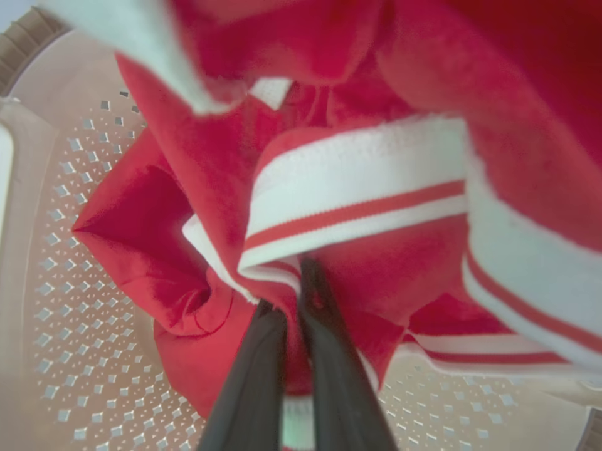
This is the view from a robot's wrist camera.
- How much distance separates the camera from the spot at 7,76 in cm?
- It's roughly 11.2 cm from the lens.
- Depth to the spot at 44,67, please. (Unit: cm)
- 12.1 cm.
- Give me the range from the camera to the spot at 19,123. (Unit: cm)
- I'd estimate 12.2 cm.
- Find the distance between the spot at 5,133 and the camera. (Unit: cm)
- Maybe 11.7 cm.
